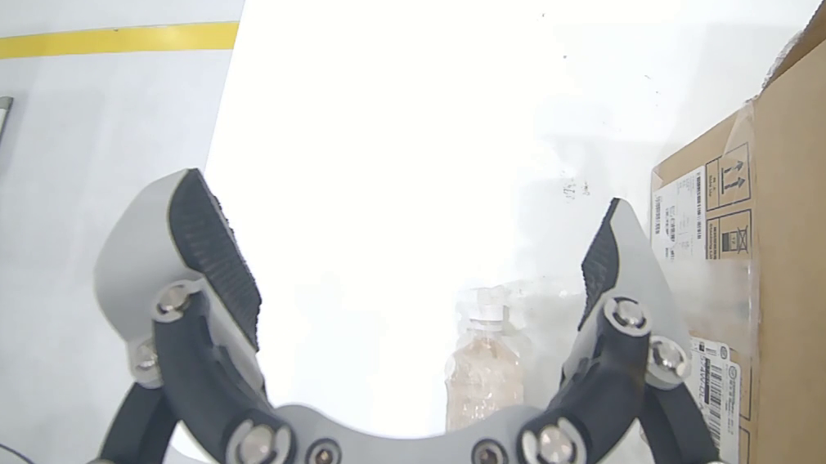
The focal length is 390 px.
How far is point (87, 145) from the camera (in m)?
1.278
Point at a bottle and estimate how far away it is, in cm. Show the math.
Pixel: (485, 376)
Opposite edges: (448, 367), (521, 367)
Size in pixels = 521 - 448 = 73 px
Actual size ~ 6.1 cm
Distance from the camera = focal length * actual size / size in pixels = 390 * 6.1 / 73 = 32.6 cm
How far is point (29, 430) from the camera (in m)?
1.088
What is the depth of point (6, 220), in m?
1.274
